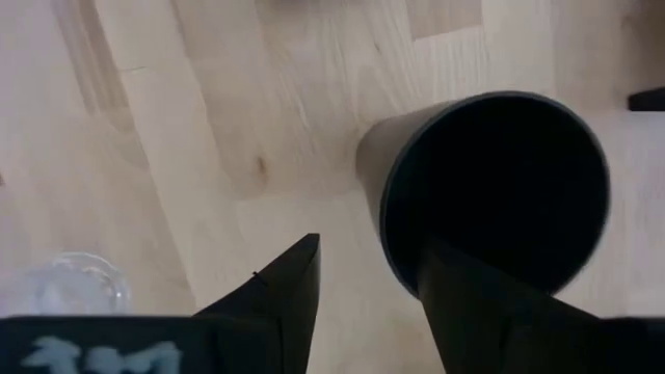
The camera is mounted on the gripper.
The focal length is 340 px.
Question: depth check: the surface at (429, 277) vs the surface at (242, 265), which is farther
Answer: surface at (242, 265)

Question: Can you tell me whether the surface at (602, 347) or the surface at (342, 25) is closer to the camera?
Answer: surface at (602, 347)

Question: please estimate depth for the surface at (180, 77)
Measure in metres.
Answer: 0.21

